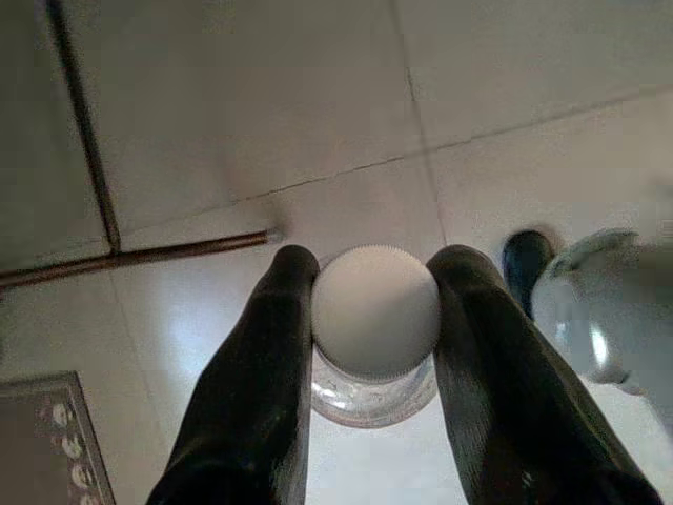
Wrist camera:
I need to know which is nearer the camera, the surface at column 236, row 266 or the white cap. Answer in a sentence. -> Of the two, the surface at column 236, row 266 and the white cap, the one nearest the camera is the white cap.
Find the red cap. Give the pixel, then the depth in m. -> I can't answer that: there isn't a red cap in the photo.
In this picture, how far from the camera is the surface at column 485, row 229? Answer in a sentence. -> In camera coordinates, the surface at column 485, row 229 has a depth of 0.619 meters.
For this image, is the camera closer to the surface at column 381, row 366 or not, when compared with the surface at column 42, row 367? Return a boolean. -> true
